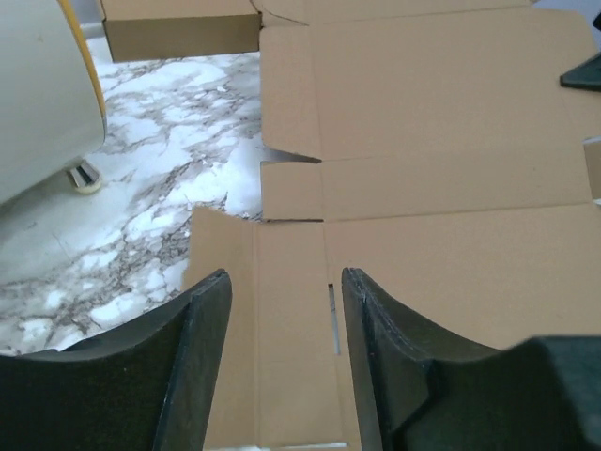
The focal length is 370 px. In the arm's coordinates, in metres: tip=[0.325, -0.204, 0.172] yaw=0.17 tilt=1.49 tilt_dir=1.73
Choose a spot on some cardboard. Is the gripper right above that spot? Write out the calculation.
Cardboard: pixel (454, 183)
Going straight down, the gripper lands at: (257, 374)
Error right in the picture: about 0.199 m
Error up in the picture: about 0.199 m
Picture right, in the arm's axes = (cos(yaw), sin(yaw)) = (cos(0.17), sin(0.17)) = (0.986, 0.169)
Picture up, in the arm's axes = (-sin(yaw), cos(yaw)) = (-0.169, 0.986)
Move = error right * picture right + error up * picture up = 0.199 * (0.986, 0.169) + 0.199 * (-0.169, 0.986) = (0.163, 0.230) m
New position = tip + move = (0.325, -0.204) + (0.163, 0.230) = (0.488, 0.026) m
Length of the move = sqrt(0.163^2 + 0.230^2) = 0.282 m
Lined up (within 0.02 m)? 0.282 >= 0.02, so no
